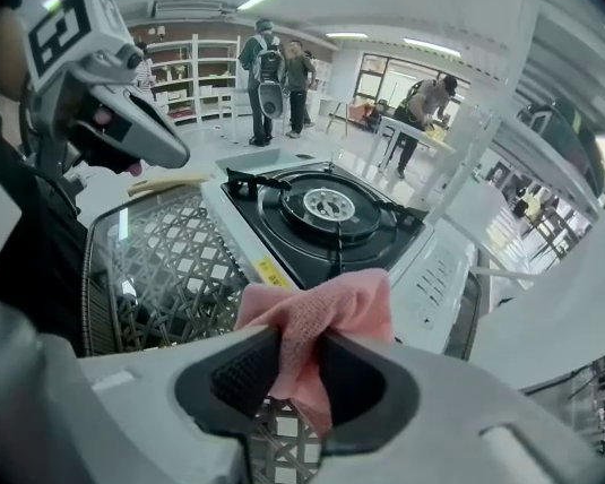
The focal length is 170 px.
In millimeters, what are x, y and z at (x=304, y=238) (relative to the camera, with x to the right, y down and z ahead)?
(2, -4, 172)

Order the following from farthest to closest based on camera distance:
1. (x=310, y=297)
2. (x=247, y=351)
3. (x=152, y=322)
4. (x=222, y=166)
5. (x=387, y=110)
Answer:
(x=387, y=110) > (x=222, y=166) > (x=152, y=322) > (x=310, y=297) > (x=247, y=351)

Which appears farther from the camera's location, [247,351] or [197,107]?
[197,107]

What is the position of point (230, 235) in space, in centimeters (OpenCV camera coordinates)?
(-7.2, -0.6, 16.3)

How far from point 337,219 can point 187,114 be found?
15.328 feet

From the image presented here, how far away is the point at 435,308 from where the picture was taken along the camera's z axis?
132 mm

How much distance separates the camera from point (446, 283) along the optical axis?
153 mm

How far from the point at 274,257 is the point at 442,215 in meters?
0.684

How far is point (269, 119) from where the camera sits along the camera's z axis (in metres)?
2.102

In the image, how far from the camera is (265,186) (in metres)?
0.222

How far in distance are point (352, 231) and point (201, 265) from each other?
217 mm

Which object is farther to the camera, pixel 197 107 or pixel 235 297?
pixel 197 107

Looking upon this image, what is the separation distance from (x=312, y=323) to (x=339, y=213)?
0.155 meters

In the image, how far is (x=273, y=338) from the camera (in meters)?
0.088

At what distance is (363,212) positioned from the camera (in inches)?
8.49

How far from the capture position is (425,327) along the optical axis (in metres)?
0.119

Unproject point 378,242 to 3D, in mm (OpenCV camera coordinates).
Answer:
(85, 1, 182)

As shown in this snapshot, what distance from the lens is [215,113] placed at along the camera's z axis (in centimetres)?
311.4

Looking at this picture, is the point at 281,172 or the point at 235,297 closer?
the point at 235,297

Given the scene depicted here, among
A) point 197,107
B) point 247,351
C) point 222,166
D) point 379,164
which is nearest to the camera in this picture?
point 247,351

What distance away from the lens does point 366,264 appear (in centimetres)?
15.9

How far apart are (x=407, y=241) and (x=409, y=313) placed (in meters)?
0.097

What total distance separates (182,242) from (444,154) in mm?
2142
